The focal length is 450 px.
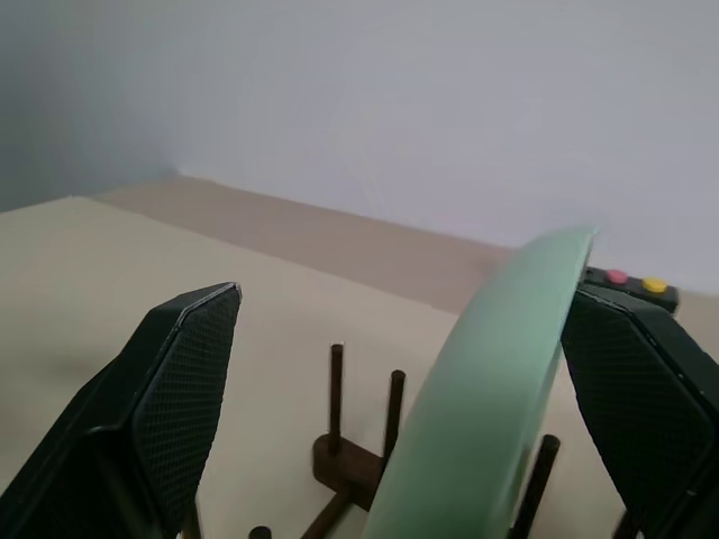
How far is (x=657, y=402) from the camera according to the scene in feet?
0.218

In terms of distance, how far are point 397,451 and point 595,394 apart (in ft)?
0.126

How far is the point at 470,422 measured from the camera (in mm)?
78

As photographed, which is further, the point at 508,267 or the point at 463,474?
the point at 508,267

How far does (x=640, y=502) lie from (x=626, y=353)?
0.023 metres

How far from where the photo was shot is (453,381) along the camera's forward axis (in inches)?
3.32

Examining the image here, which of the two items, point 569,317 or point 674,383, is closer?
point 674,383

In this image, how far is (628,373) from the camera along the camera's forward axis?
7.2 cm

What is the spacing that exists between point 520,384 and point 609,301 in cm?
2.2

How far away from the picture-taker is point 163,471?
0.211ft

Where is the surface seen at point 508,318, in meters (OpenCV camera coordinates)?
(0.031, 0.010, 0.089)

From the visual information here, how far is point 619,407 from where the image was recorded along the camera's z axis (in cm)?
7.5

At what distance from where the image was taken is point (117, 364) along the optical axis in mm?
65

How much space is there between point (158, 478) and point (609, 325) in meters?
0.077

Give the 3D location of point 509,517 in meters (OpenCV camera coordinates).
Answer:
(0.025, 0.040, 0.070)

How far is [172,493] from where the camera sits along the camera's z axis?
6.7 centimetres

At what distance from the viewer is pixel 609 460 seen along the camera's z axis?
0.251 ft

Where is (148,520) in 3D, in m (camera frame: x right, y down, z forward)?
(-0.030, 0.037, 0.064)

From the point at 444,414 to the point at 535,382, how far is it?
0.017m

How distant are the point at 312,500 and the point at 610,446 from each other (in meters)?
0.209

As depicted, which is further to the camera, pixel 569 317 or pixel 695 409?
pixel 569 317
